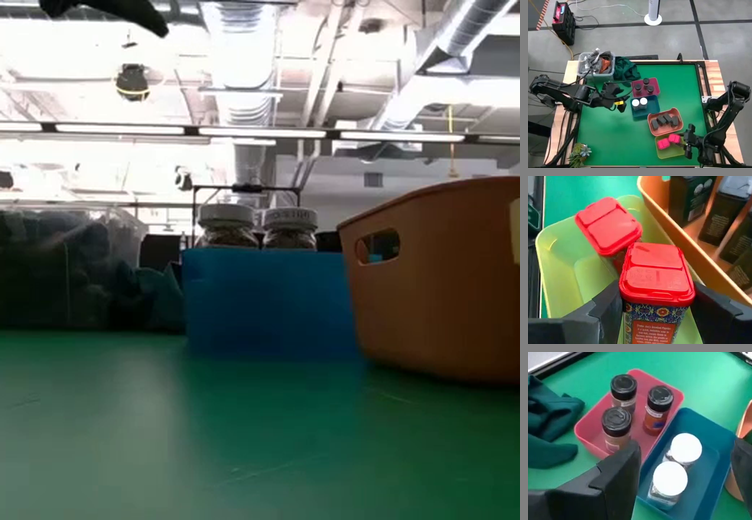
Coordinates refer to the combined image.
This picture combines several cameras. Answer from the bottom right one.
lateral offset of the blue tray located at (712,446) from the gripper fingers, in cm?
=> 8.4 to the right
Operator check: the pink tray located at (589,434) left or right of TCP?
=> left
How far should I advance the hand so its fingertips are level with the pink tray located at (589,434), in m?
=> 0.249
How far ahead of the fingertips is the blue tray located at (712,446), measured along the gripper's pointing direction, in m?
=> 0.279
